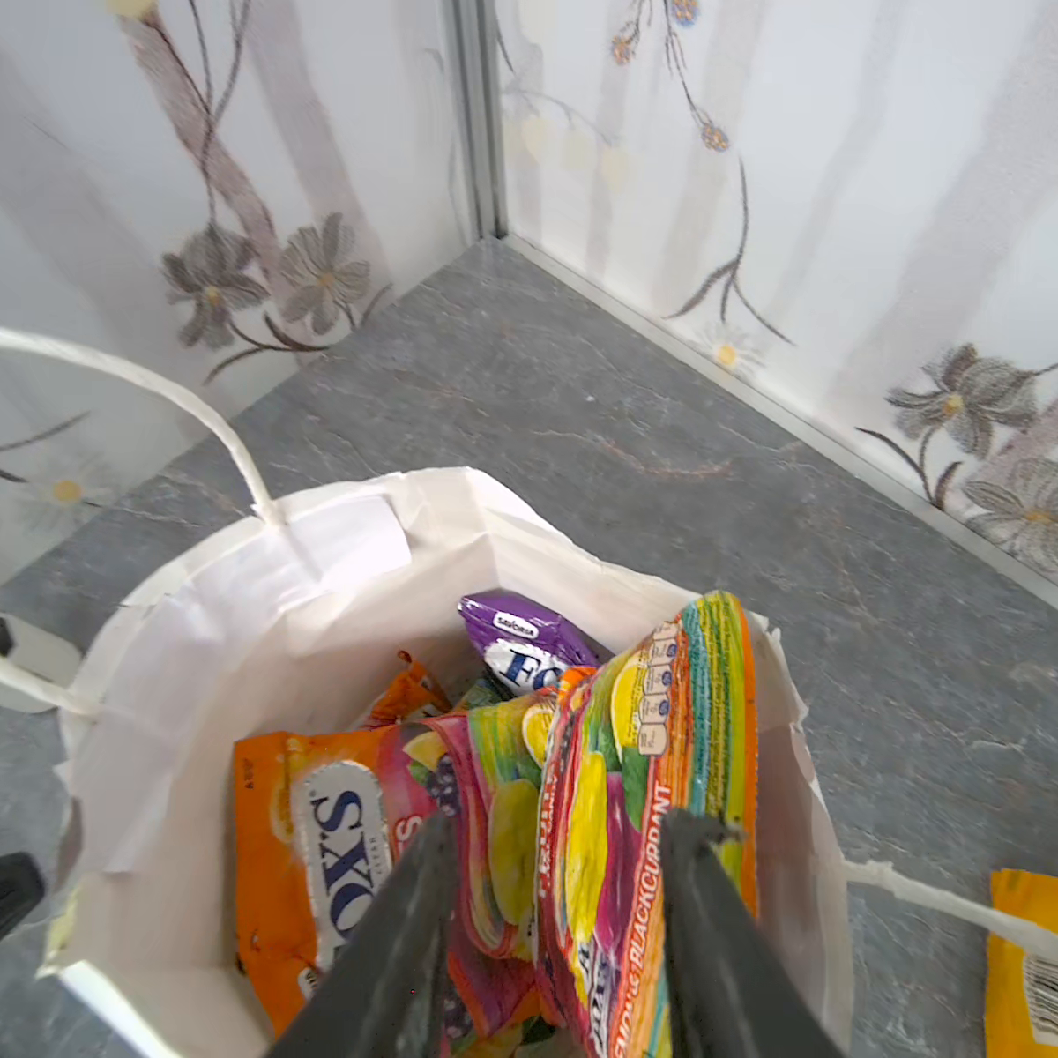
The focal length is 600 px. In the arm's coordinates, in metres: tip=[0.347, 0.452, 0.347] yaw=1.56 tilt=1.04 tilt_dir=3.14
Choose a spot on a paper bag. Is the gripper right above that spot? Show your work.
Paper bag: pixel (232, 587)
Where the gripper would land: (552, 889)
Error right in the image ≈ -0.112 m
Error up in the image ≈ 0.086 m
Image right, in the arm's axes = (cos(yaw), sin(yaw)) = (cos(1.56), sin(1.56)) = (0.011, 1.000)
Image up, in the arm's axes = (-sin(yaw), cos(yaw)) = (-1.000, 0.011)
Move = error right * image right + error up * image up = -0.112 * (0.011, 1.000) + 0.086 * (-1.000, 0.011) = (-0.087, -0.111) m
New position = tip + move = (0.347, 0.452) + (-0.087, -0.111) = (0.260, 0.341) m
Distance to move = sqrt((-0.087)^2 + (-0.111)^2) = 0.141 m
Lined up (within 0.02 m)? 0.141 >= 0.02, so no
